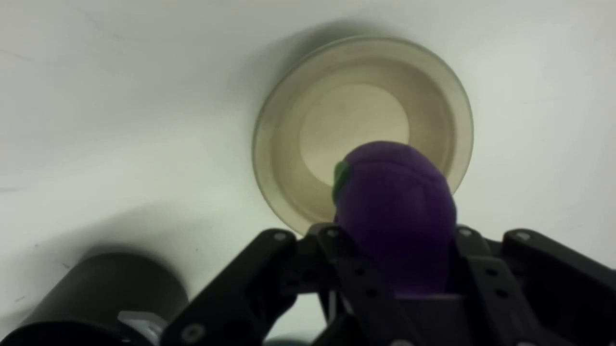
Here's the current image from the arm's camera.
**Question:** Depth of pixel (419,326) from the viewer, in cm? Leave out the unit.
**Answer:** 8.6

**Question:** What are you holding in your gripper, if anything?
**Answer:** A purple, rounded object with some green

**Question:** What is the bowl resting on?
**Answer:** A flat tabletop-like surface

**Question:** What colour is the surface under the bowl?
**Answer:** The surface under the bowl is white.

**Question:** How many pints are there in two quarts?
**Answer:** Four pints

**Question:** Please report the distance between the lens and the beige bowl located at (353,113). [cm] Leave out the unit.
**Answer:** 27.7

